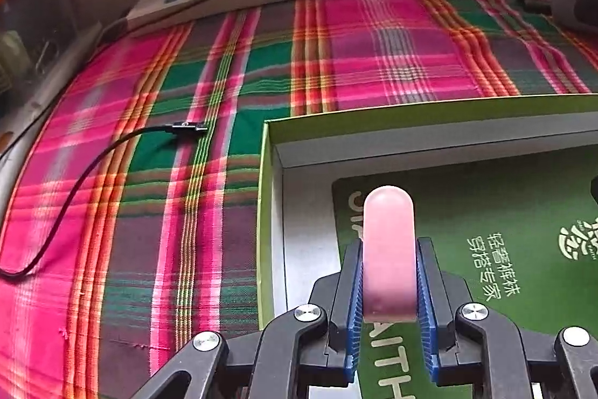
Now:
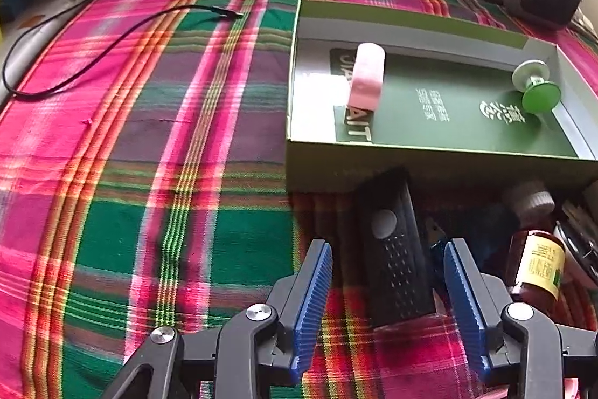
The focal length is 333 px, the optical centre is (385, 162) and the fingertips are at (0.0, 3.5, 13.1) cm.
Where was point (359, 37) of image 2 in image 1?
[372, 152]
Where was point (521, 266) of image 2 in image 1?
out of view
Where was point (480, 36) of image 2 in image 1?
[549, 110]
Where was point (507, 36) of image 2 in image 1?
[584, 100]
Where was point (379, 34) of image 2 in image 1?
[399, 141]
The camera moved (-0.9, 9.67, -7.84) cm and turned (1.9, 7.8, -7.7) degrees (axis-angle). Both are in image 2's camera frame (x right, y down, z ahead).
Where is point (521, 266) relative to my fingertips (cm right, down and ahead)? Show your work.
Same point in image 1: out of view, so can't triangulate
Estimated depth ~ 13.0 cm
Right of the camera ~ 5.9 cm
Down from the camera ~ 4.5 cm
From the fingertips = (right, down, depth) - fingertips = (5.9, 4.5, 13.0) - (0.0, 3.5, 13.1) = (5.9, 1.0, -0.1) cm
Between the fingers? no
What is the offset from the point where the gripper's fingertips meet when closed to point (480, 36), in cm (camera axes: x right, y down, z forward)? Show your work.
Same point in image 1: (549, 110)
Lens distortion: too large to triangulate
Estimated depth ~ 26.5 cm
Right of the camera ~ 8.3 cm
Down from the camera ~ -10.9 cm
From the fingertips = (right, down, depth) - fingertips = (8.3, -10.9, 26.5) - (0.0, 3.5, 13.1) = (8.3, -14.4, 13.4) cm
Between the fingers? no
